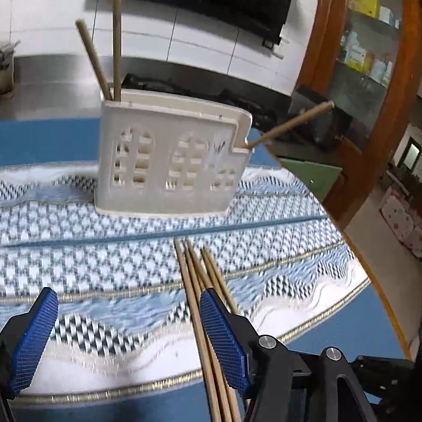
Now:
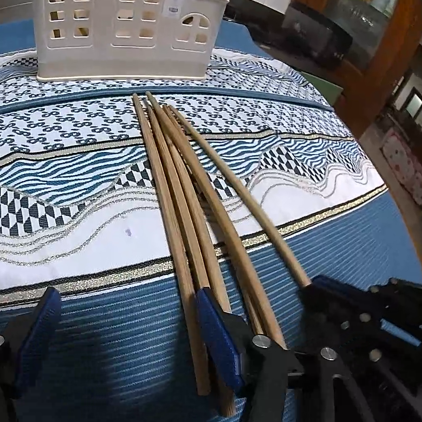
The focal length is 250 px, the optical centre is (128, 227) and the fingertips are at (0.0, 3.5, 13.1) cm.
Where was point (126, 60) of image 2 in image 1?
[170, 203]
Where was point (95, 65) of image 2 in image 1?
[144, 205]
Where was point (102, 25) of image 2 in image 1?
[156, 177]
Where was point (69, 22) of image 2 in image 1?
[130, 170]
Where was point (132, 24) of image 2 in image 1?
[179, 176]
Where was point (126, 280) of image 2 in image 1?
[174, 384]
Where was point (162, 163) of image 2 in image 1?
[196, 303]
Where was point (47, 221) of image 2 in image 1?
[125, 348]
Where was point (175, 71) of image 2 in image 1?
[205, 209]
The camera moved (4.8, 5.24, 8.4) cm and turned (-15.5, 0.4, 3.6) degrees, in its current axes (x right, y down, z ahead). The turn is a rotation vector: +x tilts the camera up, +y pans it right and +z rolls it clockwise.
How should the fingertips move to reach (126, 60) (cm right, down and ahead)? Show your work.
Match in image 1: (170, 203)
Lens distortion: too large to triangulate
Depth ≈ 20.9 cm
Right of the camera ≈ -0.3 cm
Down from the camera ≈ -16.7 cm
From the fingertips = (right, down, depth) - fingertips = (-0.3, -16.7, 20.9) - (0.0, 3.5, 13.1) = (-0.3, -20.2, 7.8) cm
Would closing now pinch that exact spot? no
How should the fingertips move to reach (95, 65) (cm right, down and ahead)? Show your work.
Match in image 1: (144, 205)
Lens distortion: too large to triangulate
Depth ≈ 21.0 cm
Right of the camera ≈ -3.3 cm
Down from the camera ≈ -16.1 cm
From the fingertips = (right, down, depth) - fingertips = (-3.3, -16.1, 21.0) - (0.0, 3.5, 13.1) = (-3.3, -19.6, 7.9) cm
Would closing now pinch that exact spot? no
